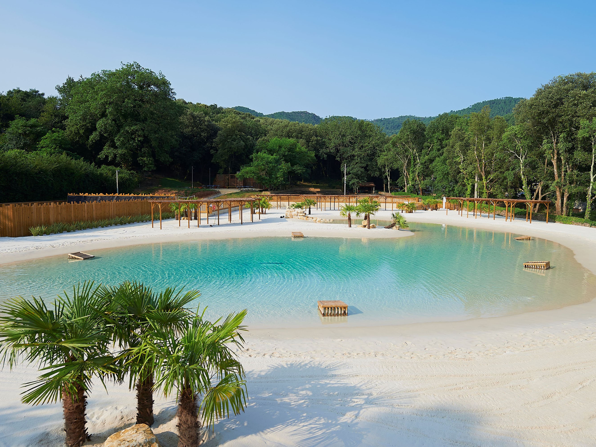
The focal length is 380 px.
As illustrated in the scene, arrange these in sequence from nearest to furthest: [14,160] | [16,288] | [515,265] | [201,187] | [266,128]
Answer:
[16,288], [515,265], [14,160], [201,187], [266,128]

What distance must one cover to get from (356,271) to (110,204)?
2120cm

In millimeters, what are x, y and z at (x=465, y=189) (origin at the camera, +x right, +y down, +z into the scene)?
(22204, -4494, 49484)

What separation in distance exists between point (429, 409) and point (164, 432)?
3.64 meters

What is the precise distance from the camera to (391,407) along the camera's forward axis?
550 centimetres

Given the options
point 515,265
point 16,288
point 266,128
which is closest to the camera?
point 16,288

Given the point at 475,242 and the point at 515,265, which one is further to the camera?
the point at 475,242

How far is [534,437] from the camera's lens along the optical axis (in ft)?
15.8

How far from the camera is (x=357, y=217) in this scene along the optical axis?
1520 inches

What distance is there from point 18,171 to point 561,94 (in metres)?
44.1

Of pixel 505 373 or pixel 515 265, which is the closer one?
pixel 505 373

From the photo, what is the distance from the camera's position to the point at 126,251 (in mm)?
20040

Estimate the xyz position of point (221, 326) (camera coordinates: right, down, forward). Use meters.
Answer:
(-0.90, 1.23, 4.51)

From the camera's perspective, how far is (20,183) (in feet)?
96.2

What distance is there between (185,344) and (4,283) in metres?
12.7

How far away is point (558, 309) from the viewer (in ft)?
35.8

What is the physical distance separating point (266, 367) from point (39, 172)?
32558mm

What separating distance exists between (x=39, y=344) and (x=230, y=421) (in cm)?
248

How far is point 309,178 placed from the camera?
76.2 m

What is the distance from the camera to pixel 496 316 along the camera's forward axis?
10387mm

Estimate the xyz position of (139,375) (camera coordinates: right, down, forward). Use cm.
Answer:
(-204, 195, 489)

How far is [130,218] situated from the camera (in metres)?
30.5

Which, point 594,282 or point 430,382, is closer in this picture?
point 430,382
